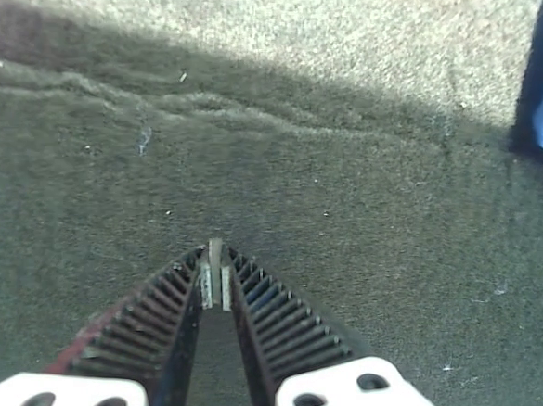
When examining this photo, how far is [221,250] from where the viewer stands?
13.3cm

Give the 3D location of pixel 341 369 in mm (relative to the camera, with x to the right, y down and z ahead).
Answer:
(13, 31, 80)

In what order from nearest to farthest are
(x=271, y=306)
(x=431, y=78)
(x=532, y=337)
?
(x=271, y=306)
(x=431, y=78)
(x=532, y=337)

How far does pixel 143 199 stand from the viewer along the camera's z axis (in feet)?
0.514

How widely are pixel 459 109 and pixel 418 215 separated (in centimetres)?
4.3

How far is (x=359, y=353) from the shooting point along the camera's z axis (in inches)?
3.38

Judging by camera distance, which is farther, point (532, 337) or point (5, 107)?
point (532, 337)

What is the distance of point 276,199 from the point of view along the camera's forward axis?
16.0cm

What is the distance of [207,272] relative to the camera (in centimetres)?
12.0

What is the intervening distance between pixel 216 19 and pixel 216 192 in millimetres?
60

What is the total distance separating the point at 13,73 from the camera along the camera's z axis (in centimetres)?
13.1

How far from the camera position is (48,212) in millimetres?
157

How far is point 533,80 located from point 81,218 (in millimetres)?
166

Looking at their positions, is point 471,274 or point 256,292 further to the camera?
point 471,274

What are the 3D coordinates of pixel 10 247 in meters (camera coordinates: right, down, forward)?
(-0.102, 0.017, 0.163)

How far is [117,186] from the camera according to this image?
15.3 cm

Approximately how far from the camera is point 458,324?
199 mm

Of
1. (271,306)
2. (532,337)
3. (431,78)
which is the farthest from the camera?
(532,337)

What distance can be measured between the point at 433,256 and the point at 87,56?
0.150 metres

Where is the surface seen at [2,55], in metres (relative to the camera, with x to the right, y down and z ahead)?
(-0.084, -0.046, 0.128)

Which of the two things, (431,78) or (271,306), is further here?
(431,78)

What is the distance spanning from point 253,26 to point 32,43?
6.8 cm

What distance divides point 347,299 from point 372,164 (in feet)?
0.216
